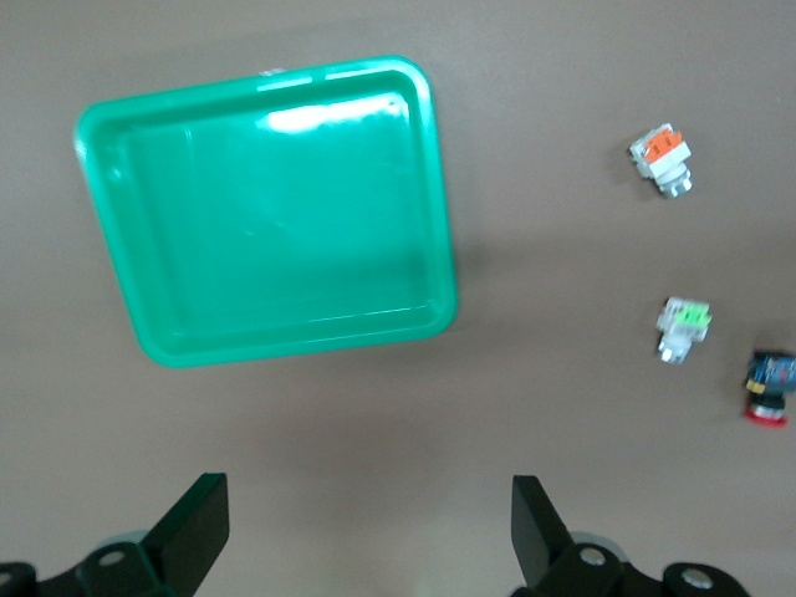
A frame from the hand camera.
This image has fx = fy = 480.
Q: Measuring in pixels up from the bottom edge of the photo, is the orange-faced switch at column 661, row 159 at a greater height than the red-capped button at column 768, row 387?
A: yes
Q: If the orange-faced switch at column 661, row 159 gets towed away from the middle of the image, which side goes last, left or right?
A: left
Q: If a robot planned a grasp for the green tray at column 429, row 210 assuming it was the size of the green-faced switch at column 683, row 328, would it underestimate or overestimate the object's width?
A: underestimate
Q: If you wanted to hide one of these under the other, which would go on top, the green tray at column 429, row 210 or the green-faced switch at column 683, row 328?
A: the green tray
